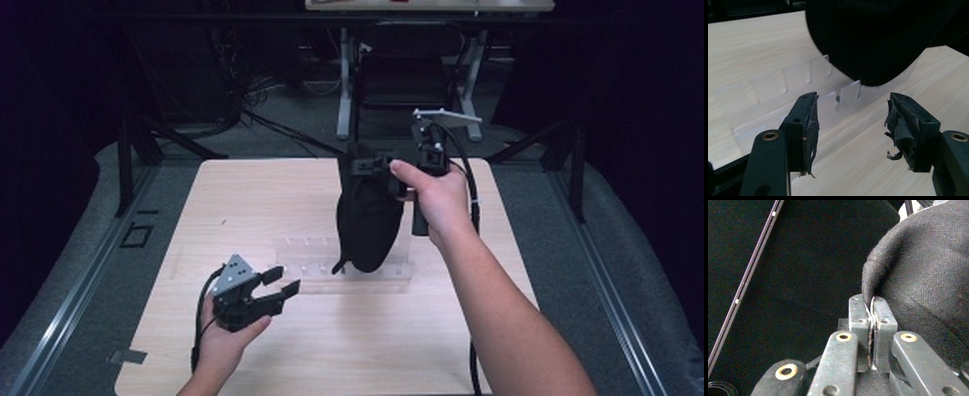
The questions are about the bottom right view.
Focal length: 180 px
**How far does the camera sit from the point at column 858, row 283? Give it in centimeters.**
138.0 cm.

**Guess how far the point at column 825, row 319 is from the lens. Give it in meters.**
1.343 m.

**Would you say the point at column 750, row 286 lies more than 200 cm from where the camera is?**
Nope.

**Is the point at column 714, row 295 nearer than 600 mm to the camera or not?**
Nope.

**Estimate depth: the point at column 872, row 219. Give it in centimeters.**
131.2 cm.

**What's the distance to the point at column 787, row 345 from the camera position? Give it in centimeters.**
128.0 cm.

